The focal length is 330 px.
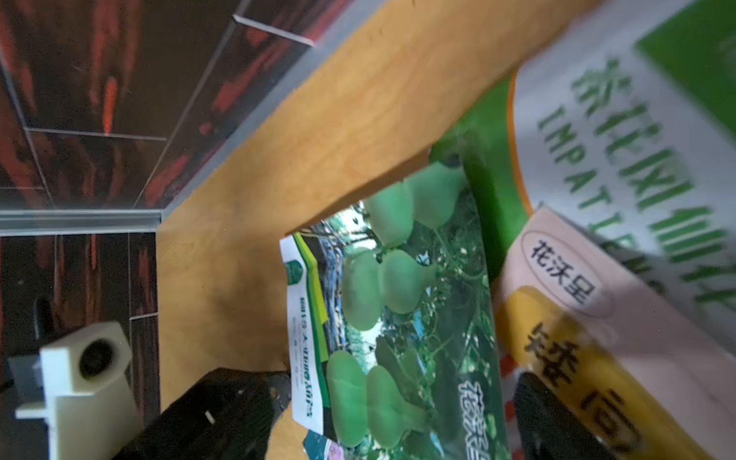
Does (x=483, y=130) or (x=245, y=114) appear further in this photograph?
(x=245, y=114)

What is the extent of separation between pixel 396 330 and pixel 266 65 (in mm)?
226

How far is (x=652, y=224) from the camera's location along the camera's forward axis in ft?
0.253

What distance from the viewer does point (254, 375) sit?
0.869 ft

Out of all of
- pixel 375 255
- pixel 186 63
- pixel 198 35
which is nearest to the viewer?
pixel 375 255

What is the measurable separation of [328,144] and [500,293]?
137 millimetres

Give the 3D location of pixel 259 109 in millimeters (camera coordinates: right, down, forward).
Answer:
(-97, -101, 291)

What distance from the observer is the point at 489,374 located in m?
0.102

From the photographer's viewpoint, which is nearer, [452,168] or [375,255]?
[452,168]

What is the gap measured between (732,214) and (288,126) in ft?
0.774

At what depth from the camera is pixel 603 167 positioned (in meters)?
0.084

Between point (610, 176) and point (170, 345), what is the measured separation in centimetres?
68.7

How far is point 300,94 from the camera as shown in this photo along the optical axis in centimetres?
22.9

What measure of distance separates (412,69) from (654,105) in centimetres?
9.8

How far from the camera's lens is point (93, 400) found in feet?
0.669

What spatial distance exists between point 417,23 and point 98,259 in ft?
2.725

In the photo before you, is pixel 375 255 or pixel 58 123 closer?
pixel 375 255

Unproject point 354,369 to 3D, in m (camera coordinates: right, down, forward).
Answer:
(-0.006, 0.063, 0.163)

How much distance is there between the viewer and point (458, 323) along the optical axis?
11.2 centimetres

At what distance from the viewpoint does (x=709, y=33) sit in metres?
0.067

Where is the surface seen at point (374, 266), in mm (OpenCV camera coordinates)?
(3, 15, 149)

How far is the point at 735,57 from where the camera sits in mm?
64

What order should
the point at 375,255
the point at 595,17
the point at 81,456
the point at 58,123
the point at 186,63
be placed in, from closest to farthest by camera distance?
1. the point at 595,17
2. the point at 375,255
3. the point at 81,456
4. the point at 186,63
5. the point at 58,123
